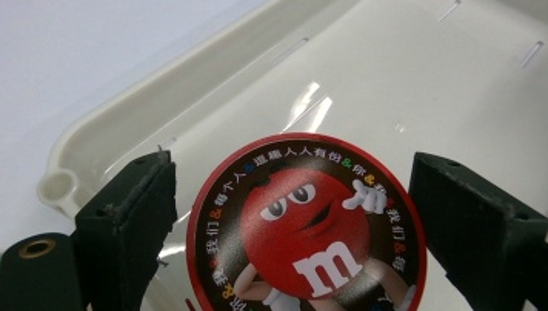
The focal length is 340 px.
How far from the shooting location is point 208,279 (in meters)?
0.08

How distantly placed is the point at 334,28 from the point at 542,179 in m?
0.16

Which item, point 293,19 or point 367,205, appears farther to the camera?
point 293,19

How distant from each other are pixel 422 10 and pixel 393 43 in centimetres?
4.7

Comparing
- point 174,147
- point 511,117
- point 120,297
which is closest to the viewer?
point 120,297

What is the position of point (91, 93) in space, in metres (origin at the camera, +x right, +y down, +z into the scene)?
(-0.116, -0.040, 0.206)

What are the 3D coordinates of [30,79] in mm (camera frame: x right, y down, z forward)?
(-159, -50, 210)

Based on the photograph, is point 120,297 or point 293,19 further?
point 293,19

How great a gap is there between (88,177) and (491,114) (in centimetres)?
23.6

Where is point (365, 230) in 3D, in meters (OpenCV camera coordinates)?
(0.020, 0.017, 0.076)

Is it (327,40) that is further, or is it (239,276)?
(327,40)

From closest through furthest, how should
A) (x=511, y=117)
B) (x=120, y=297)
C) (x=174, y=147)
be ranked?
(x=120, y=297), (x=174, y=147), (x=511, y=117)

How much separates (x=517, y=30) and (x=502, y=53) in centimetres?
3.1

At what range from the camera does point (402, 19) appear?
0.25 metres

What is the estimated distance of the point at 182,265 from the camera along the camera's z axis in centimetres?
15.9

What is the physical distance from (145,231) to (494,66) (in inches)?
9.82

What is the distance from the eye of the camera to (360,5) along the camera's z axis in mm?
257

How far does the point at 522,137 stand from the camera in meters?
0.20

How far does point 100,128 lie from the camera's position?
0.16 meters

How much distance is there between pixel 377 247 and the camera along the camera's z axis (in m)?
0.07

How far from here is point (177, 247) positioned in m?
0.16

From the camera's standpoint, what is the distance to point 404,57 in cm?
23.1

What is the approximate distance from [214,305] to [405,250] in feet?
0.15
